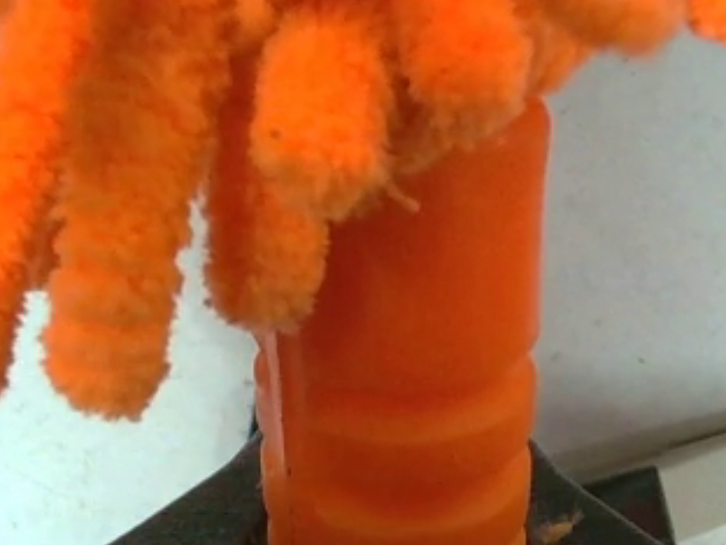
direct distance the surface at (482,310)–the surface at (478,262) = 0.2 in
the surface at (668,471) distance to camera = 10.4 in
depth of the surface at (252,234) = 2.6 in
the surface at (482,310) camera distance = 2.9 in
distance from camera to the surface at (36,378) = 10.5 in
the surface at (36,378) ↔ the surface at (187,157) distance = 8.7 in
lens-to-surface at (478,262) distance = 2.8 in
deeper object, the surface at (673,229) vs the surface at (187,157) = The surface at (673,229)
